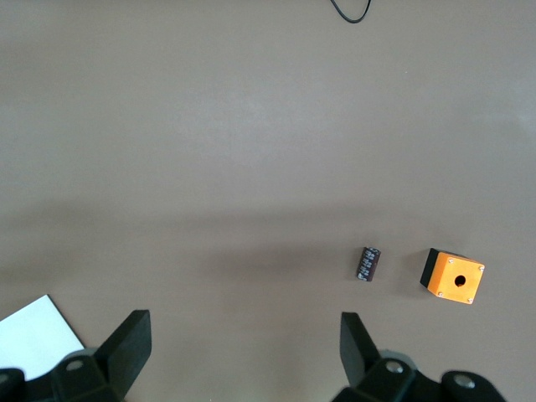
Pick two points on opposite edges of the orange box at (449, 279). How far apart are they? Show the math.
Actual size ≈ 8.3 cm
Edge pixels: (444, 298), (458, 255)
Size in pixels = √((458 − 444)² + (298 − 255)²) = 45 px
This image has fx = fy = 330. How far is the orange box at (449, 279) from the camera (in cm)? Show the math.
Depth = focal length × actual size / size in pixels = 330 × 8.3 / 45 = 60.9 cm
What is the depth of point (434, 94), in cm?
60.4
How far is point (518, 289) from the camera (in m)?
0.660
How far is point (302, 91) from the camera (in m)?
0.599
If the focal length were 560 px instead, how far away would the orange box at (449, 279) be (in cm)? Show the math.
Depth = focal length × actual size / size in pixels = 560 × 8.3 / 45 = 103.3 cm
